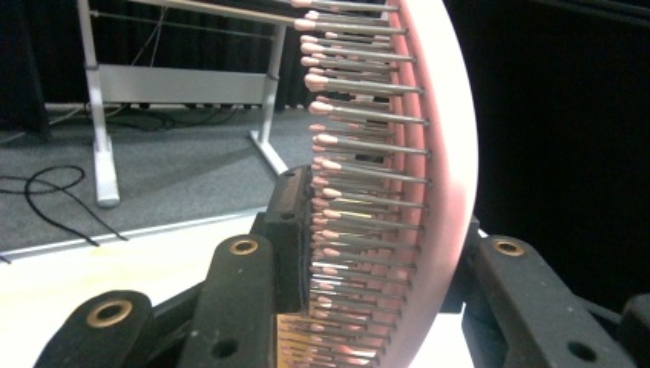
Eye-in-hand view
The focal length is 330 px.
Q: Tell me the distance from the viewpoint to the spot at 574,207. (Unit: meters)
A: 0.957
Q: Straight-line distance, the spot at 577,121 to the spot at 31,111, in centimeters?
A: 179.3
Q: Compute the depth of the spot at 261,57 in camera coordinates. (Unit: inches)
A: 72.0
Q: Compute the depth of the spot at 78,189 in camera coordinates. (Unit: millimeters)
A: 1238
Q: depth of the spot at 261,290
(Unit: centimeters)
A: 6.1
